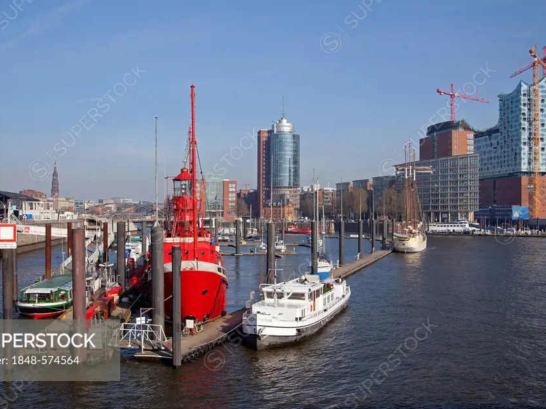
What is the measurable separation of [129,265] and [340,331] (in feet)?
93.5

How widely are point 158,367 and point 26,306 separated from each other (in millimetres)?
12593

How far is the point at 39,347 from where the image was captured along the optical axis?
1060 inches

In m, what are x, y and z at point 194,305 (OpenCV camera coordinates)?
(-4.71, 6.08, 31.65)

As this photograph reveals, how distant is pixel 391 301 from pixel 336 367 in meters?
20.8

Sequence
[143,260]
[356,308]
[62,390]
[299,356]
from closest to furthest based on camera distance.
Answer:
[62,390] → [299,356] → [356,308] → [143,260]

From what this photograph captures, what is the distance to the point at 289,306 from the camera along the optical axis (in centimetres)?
3300

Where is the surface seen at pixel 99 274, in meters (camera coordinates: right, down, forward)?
(-15.05, 6.08, 45.59)

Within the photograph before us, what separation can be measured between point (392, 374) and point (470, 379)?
3835 millimetres

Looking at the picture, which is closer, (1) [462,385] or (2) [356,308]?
(1) [462,385]

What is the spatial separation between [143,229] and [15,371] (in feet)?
122

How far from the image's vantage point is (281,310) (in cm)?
3224

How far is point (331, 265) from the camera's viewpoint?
60749 mm

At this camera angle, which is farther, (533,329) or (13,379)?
(533,329)

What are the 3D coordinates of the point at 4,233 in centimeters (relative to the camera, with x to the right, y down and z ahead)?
(-1132, 122, 2201)

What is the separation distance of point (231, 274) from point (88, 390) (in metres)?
44.0

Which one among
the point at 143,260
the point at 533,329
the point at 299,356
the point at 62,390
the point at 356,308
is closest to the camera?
the point at 62,390

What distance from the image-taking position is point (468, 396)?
24628 millimetres

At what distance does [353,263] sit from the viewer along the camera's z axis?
74791mm

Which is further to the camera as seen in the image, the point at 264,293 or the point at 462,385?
the point at 264,293

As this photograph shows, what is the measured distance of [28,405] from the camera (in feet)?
73.3

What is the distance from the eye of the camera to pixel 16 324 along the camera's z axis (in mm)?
31989

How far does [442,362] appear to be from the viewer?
29.7 meters
